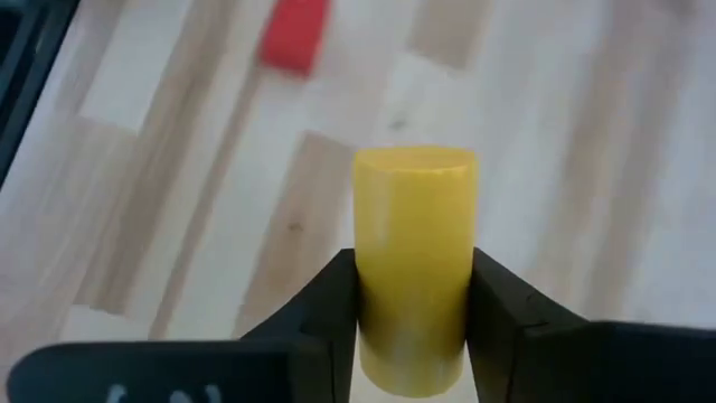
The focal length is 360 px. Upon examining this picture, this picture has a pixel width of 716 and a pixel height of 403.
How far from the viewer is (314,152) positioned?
0.733ft

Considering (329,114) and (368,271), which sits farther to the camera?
(329,114)

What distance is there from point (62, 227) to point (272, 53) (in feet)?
0.499

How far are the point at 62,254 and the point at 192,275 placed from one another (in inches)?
2.74

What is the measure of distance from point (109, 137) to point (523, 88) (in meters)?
0.262

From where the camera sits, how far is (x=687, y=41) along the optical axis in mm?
277

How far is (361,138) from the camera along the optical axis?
9.01 inches

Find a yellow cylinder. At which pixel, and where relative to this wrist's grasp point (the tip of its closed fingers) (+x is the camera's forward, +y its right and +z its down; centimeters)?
(414, 224), offset (-3.2, 0.1, -1.4)

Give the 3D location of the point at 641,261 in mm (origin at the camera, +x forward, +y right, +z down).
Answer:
(266, 207, 43)

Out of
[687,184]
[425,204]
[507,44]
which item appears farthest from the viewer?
[687,184]

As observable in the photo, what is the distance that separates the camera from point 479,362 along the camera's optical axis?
69 millimetres

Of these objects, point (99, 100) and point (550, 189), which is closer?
point (99, 100)

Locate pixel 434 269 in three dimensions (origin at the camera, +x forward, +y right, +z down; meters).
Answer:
(0.080, 0.016, 0.014)

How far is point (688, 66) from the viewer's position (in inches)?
10.89

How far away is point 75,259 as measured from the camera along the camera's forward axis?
19.8cm

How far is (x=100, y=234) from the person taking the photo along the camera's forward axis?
0.659 feet

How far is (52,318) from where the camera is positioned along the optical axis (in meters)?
0.196

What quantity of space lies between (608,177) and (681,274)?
0.319 ft
